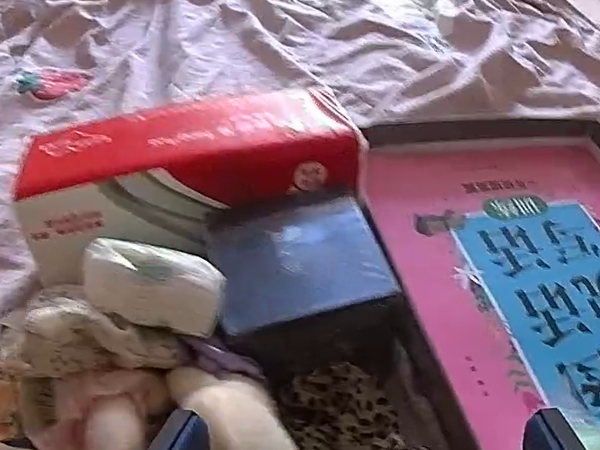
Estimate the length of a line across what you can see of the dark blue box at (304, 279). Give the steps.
True size ≈ 8.1 cm
Edge pixels: (288, 197), (321, 367)
Size in pixels = √((321 − 288)² + (367 − 197)²) = 173 px
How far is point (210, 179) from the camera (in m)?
0.229
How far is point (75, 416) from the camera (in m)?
0.156
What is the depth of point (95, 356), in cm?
16.9
